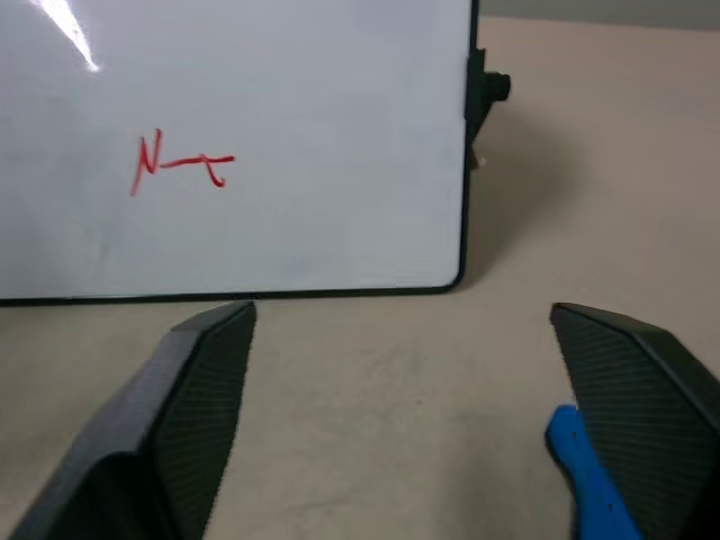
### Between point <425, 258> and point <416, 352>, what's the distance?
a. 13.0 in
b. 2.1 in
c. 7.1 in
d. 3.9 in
b. 2.1 in

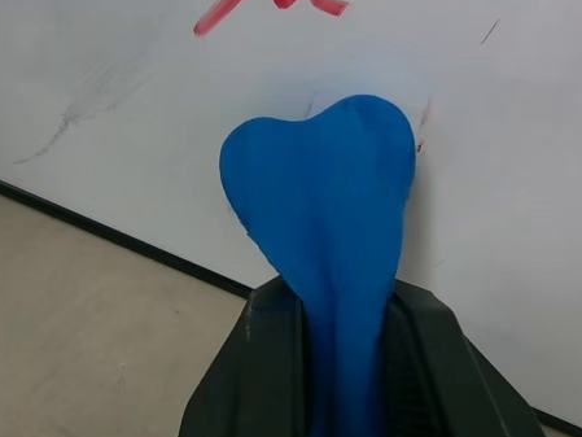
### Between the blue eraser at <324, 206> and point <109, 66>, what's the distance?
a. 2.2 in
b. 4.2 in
a. 2.2 in

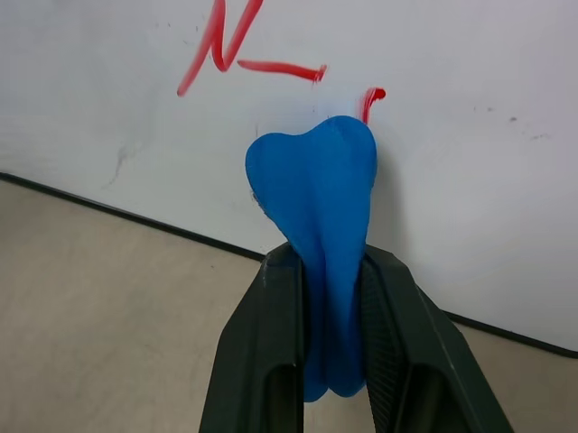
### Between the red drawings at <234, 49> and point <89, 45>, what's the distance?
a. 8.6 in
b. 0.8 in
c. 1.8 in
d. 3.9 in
c. 1.8 in

